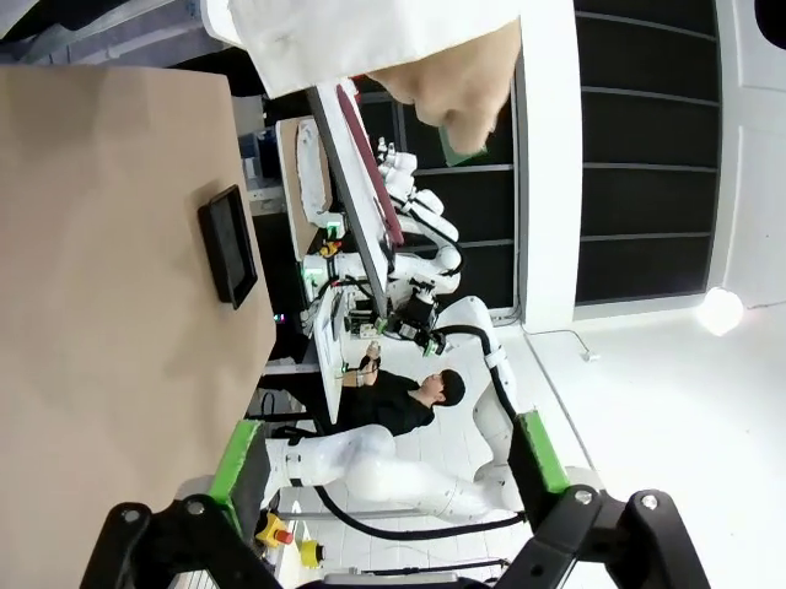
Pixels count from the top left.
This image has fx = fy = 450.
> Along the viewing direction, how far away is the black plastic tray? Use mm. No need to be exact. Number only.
707
